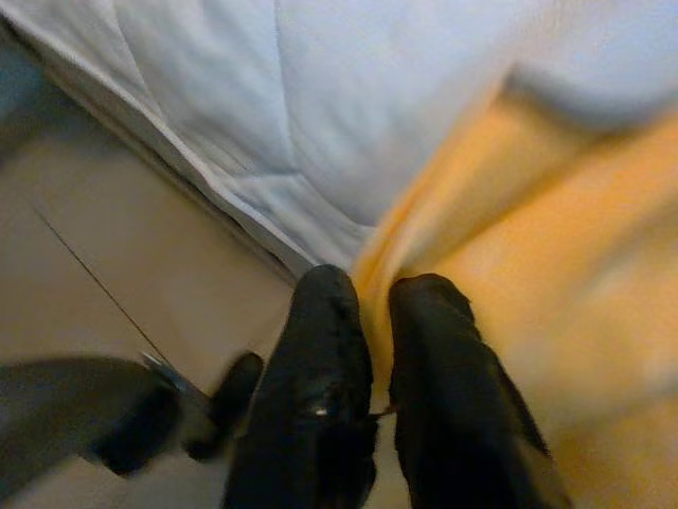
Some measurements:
The distance from the camera to the spot at (147, 89) comes out to 245 millimetres.
The vector from the spot at (606, 354) to the spot at (367, 49) has a length of 127 millimetres.
The image puts the spot at (367, 49) at a depth of 160 millimetres.
Depth-wise, the spot at (100, 175) exceeds the spot at (319, 228) by 681 millimetres.
The camera is separated from the spot at (534, 351) by 97 millimetres.
The distance between the lens and the spot at (344, 116) is 167 millimetres.
The direct distance between the spot at (100, 175) and the spot at (344, 116) works out to 876 millimetres.
